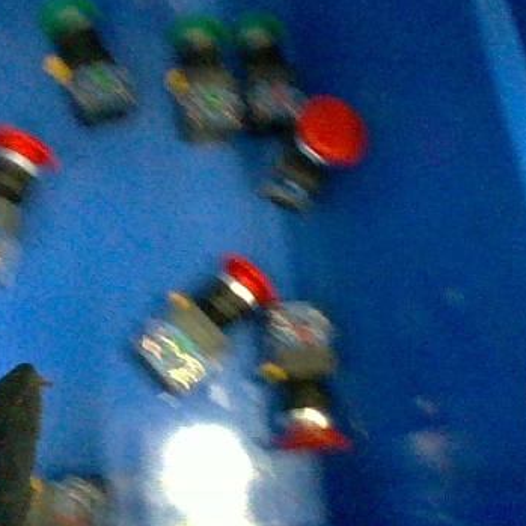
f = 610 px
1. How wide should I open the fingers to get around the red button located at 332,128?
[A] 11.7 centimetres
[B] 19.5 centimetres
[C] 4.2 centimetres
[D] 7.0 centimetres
[C]
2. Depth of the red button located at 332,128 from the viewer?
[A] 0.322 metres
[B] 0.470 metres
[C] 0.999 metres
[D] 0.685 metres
[A]
